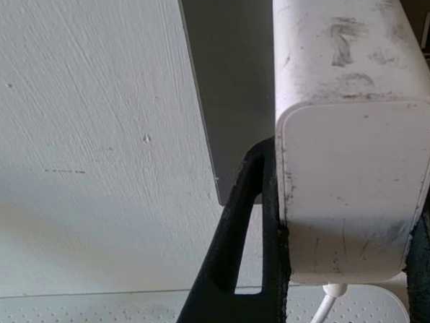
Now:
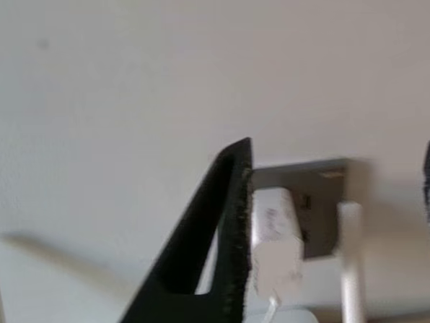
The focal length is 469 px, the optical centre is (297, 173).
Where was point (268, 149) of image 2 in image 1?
out of view
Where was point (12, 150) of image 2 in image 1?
out of view
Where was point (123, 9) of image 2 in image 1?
out of view
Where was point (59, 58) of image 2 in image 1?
out of view
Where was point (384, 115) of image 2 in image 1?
out of view
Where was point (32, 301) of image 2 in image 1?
out of view
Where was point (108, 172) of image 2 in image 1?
out of view
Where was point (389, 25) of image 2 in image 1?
out of view
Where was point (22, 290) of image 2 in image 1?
out of view
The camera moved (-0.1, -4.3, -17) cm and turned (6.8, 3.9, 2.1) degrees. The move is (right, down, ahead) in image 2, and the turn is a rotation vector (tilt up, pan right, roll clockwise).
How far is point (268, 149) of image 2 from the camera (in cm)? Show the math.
Match in image 1: out of view, so can't triangulate
Estimated depth ~ 27.8 cm
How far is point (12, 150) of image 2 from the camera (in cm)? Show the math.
Match in image 1: out of view, so can't triangulate
Estimated depth ~ 24.7 cm
